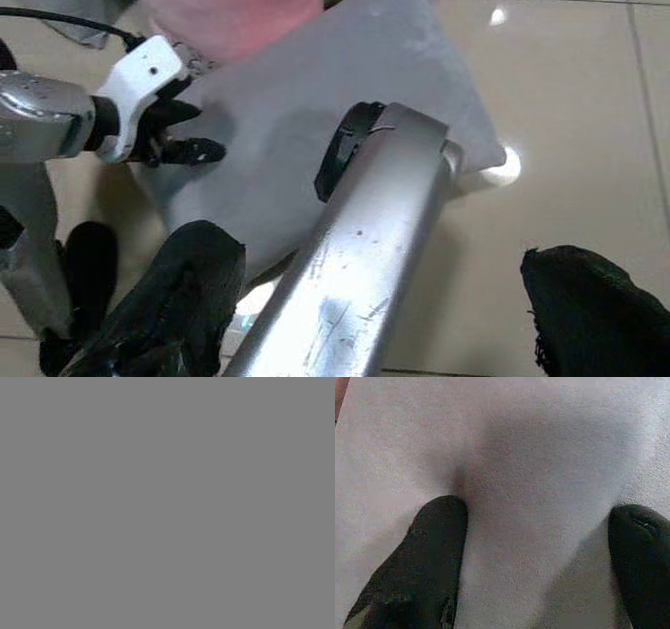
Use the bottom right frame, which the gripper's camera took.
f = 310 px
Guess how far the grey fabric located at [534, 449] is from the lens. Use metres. The grey fabric located at [534, 449] sits about 0.091m away.
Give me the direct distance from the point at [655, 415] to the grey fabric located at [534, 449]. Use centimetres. My estimate is 3.8cm.
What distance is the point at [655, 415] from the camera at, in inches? The camera is 3.5in from the point at [655, 415].
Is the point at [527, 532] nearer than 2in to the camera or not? no
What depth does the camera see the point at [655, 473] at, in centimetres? It's about 9.5cm away.
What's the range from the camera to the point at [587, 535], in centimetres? I'd say 9.1cm.
